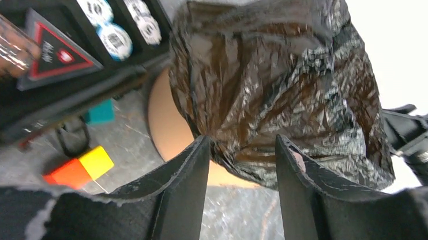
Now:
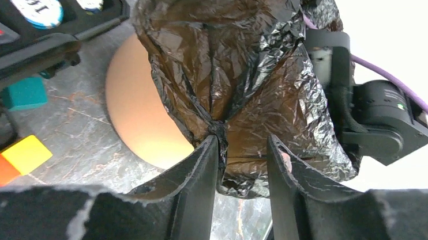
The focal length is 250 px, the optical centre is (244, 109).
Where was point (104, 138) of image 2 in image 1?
[151, 153]
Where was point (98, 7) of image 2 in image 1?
[158, 42]
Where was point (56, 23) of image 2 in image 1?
[128, 56]
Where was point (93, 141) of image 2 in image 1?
[143, 155]
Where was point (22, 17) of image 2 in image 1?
[106, 52]
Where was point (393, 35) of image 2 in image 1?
[419, 70]
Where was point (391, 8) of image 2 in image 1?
[417, 45]
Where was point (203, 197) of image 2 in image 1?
on the gripper
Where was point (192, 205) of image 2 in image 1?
on the gripper
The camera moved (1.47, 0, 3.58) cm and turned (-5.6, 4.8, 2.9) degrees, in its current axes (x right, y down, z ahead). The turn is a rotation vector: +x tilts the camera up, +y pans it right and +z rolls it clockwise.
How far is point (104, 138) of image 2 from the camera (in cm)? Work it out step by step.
Match in image 1: (151, 153)
Lens distortion: small
With the camera's turn undone = (151, 153) rotated by (5.6, -4.8, -2.9) degrees = (130, 135)
Parallax in x = 130 - 104 = 26 px
Pixels from centre = 130 - 244 = -114 px
Depth = (focal length × move right - pixels from centre × move ahead) / parallax = (250 × 1.47 - (-114) × 3.58) / 26 = (367.5 - (-408.12)) / 26 = 775.62 / 26 = 29.8 cm
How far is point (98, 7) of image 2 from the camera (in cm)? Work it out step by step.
Match in image 1: (158, 42)
Lens distortion: small
With the camera's turn undone = (158, 42) rotated by (5.6, -4.8, -2.9) degrees = (126, 18)
Parallax in x = 126 - 98 = 28 px
Pixels from centre = 126 - 244 = -118 px
Depth = (focal length × move right - pixels from centre × move ahead) / parallax = (250 × 1.47 - (-118) × 3.58) / 28 = (367.5 - (-422.44)) / 28 = 789.94 / 28 = 28.2 cm
